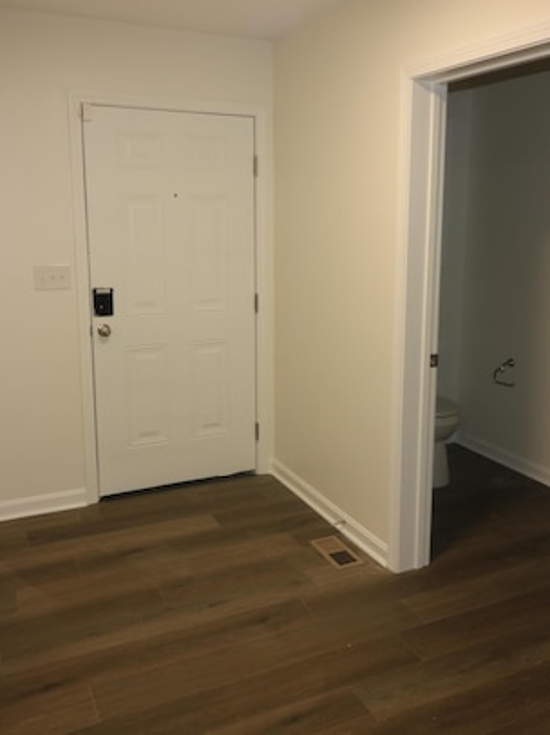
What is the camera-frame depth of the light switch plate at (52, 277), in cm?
326.0
